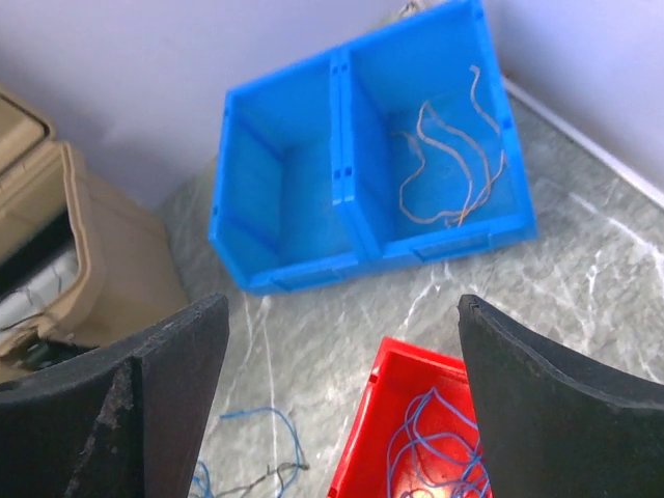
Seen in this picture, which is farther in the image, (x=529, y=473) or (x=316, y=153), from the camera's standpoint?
(x=316, y=153)

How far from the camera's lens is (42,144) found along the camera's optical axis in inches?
21.59

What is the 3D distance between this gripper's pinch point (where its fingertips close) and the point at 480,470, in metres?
0.290

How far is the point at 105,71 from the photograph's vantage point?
55.9 cm

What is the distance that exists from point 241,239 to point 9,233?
32.1 centimetres

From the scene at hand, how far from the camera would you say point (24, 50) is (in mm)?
510

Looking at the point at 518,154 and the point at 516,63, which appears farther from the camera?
the point at 516,63

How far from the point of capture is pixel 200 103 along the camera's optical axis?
634mm

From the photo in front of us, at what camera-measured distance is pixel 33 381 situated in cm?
8.0

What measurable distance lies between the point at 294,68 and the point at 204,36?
15.0cm

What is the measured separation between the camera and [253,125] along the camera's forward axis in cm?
57.2

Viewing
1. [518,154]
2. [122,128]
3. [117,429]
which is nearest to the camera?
[117,429]

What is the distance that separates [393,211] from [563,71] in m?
0.224

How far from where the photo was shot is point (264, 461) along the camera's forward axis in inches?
18.05

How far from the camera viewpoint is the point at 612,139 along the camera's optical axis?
44.3cm

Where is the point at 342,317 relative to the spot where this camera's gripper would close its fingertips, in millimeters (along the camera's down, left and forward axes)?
(56, -9, 334)

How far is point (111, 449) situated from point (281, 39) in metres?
0.623

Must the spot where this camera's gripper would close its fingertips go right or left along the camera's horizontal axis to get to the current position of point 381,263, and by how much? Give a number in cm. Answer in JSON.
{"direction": "right", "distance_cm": 4.5}

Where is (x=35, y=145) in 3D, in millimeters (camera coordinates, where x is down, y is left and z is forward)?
(-123, 351, 550)

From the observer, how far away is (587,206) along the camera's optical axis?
410 millimetres

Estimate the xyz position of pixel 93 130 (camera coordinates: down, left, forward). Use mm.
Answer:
(-156, 312, 605)

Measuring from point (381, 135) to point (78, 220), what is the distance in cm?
33.6

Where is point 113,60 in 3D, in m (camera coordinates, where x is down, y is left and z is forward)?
(-0.227, 0.263, 0.553)

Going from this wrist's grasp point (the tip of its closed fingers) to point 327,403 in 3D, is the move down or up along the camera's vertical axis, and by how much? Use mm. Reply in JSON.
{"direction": "down", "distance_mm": 136}

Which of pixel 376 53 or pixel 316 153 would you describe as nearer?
pixel 376 53

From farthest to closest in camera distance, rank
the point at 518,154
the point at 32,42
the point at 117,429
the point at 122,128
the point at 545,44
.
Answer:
the point at 122,128 → the point at 32,42 → the point at 545,44 → the point at 518,154 → the point at 117,429

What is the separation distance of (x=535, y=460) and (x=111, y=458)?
77 millimetres
